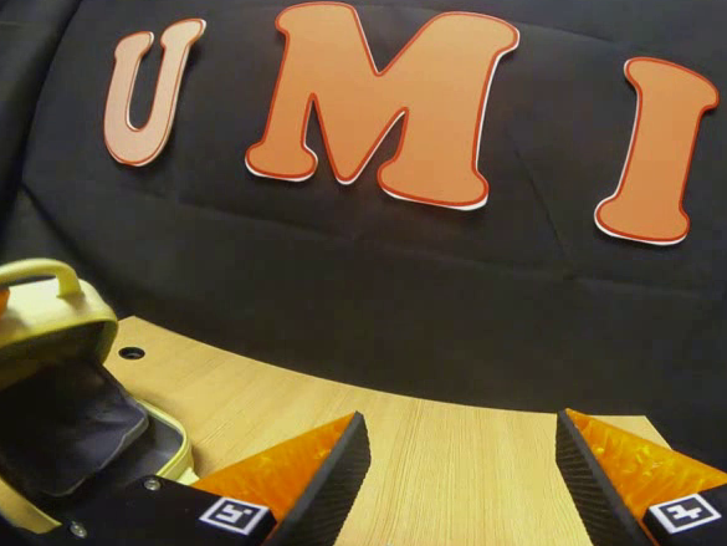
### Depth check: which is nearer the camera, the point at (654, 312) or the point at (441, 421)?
the point at (654, 312)

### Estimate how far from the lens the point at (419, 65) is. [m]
0.457 meters

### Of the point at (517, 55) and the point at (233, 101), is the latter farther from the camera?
yes

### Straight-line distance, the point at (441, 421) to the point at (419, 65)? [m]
0.599 meters

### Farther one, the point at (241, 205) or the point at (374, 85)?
the point at (241, 205)

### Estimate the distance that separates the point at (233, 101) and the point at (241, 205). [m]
0.186 meters

